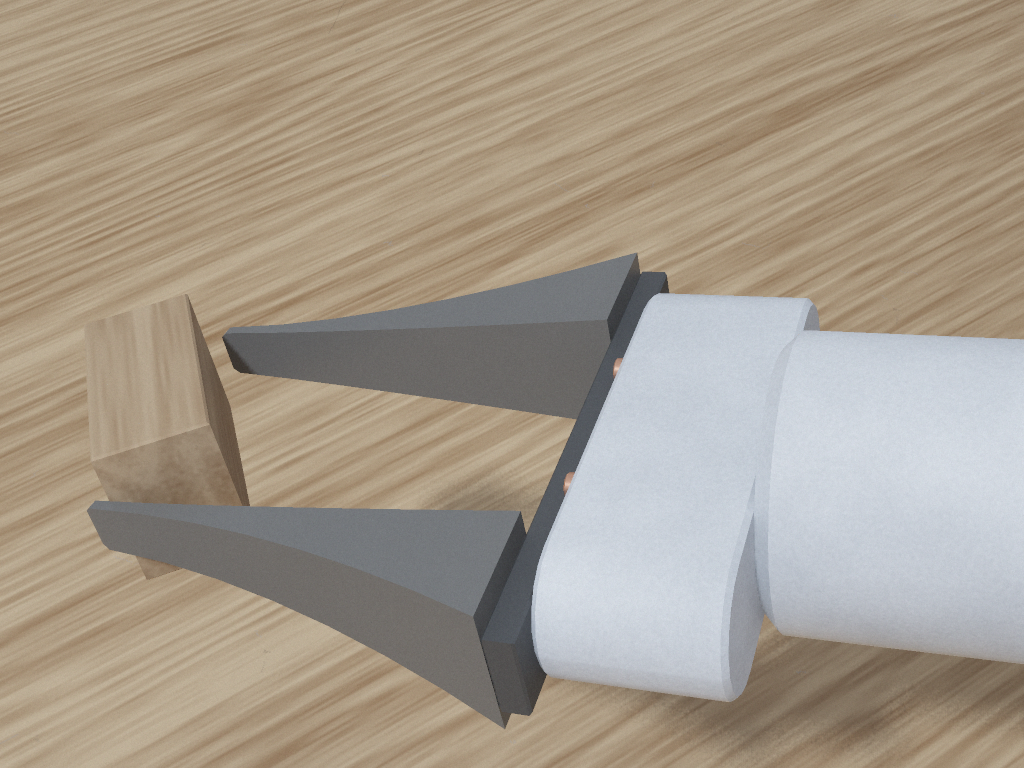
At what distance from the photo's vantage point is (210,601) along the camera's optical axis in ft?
1.704

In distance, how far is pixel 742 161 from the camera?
0.664 meters

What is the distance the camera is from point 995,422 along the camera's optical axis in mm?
221

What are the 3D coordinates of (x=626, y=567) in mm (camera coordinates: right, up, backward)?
(19, -30, -228)

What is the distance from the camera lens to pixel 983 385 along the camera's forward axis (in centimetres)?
22.5

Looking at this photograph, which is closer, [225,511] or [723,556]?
[723,556]

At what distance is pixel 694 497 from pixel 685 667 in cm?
3.0

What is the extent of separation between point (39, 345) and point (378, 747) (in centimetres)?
23.9

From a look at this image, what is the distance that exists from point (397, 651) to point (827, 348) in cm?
9.3

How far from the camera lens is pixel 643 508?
0.237 metres

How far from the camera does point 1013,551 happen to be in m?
0.217

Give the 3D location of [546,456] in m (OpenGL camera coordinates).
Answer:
(0.014, -0.029, -0.559)

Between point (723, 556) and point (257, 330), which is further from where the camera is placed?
point (257, 330)

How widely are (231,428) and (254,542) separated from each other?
6.6 centimetres

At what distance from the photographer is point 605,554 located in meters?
0.230

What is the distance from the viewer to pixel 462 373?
1.000 ft

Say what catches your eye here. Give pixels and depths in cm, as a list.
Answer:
- block (160, 413): 28.0 cm

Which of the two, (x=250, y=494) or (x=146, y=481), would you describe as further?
(x=250, y=494)
